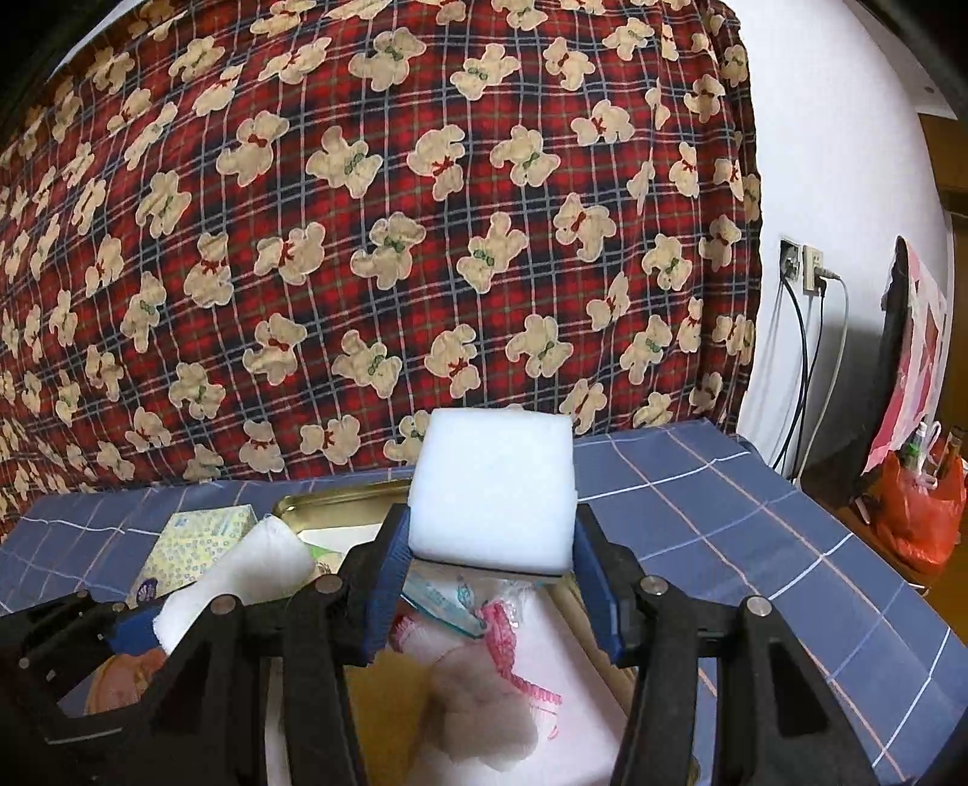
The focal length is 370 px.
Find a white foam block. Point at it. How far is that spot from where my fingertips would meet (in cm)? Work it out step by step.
Where the fingertips would meet: at (491, 518), depth ≈ 12.9 cm
White foam block: at (492, 490), depth ≈ 11.5 cm
Forward = object depth − fingertip depth = 11.5 − 12.9 = -1.4 cm
Right of the fingertips ≈ 0.0 cm
Down from the fingertips ≈ -1.3 cm
Straight-line distance = √(forward² + right² + down²) = √((-1.4)² + 0.0² + (-1.3)²) = 1.9 cm
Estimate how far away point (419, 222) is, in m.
0.32
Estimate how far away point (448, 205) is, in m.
0.32
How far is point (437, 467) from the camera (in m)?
0.12
